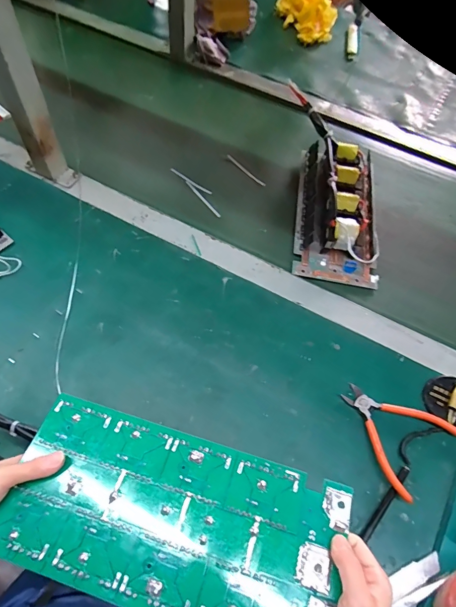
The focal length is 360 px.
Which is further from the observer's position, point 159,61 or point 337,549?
point 159,61

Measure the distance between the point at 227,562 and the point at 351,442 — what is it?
10.26 inches

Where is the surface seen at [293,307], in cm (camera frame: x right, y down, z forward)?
(9.9, 0.8, 55.9)

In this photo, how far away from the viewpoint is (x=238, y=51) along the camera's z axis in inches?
35.66

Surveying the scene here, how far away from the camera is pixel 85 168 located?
2.158ft

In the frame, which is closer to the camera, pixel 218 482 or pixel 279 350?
pixel 218 482

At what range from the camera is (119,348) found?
1.644ft

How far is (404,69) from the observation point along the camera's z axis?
915 mm

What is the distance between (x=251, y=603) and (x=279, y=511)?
69 millimetres

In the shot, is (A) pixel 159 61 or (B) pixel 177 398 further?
(A) pixel 159 61

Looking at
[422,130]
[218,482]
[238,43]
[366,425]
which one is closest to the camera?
[218,482]

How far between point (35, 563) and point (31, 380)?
25.6cm

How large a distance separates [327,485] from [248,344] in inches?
9.62

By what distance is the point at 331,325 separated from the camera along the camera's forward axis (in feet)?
1.803

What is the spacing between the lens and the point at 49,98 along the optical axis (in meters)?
0.698

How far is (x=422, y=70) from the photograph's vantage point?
919 millimetres

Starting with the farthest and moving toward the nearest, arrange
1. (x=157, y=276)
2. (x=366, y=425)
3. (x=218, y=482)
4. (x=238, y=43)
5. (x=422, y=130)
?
(x=238, y=43) → (x=422, y=130) → (x=157, y=276) → (x=366, y=425) → (x=218, y=482)

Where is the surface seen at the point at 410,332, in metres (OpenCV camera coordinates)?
(0.273, 0.047, 0.558)

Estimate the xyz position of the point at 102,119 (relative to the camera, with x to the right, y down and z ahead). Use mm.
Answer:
(-240, -346, 718)

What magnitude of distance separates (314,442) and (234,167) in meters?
0.511

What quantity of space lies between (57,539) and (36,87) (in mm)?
585

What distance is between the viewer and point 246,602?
0.254 metres

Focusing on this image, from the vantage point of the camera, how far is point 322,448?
1.529 feet
